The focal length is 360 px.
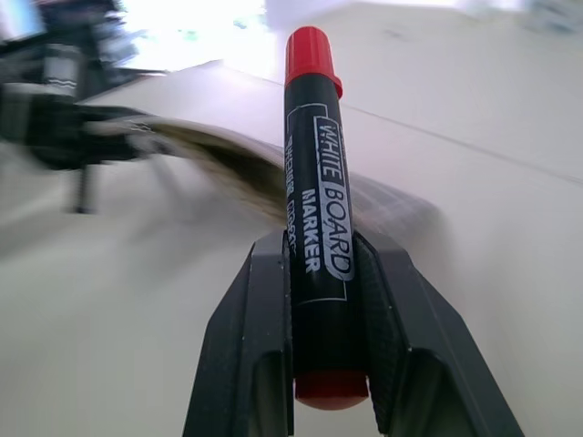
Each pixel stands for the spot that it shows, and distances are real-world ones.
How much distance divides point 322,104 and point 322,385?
77 millimetres

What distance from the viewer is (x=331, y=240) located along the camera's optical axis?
8.3 centimetres

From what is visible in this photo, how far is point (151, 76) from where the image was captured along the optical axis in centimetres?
64.2

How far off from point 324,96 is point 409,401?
0.09 m

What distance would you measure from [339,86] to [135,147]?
0.19 meters

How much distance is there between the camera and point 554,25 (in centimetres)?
46.7

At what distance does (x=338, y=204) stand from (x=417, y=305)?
0.112 feet

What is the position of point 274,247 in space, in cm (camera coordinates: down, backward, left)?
(0.7, -8.5, 0.3)

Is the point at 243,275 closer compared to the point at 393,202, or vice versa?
the point at 243,275

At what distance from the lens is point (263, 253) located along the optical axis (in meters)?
0.08

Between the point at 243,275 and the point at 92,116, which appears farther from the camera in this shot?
the point at 92,116

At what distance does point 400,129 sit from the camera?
1.118ft

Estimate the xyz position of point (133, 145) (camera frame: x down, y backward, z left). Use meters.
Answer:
(-0.052, -0.254, 0.110)

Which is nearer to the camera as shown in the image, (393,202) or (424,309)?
(424,309)

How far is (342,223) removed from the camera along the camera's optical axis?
8.7 centimetres

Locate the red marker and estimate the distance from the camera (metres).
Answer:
(315, 219), 0.087 metres

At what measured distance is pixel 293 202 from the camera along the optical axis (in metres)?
0.09

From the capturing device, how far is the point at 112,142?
0.26 m
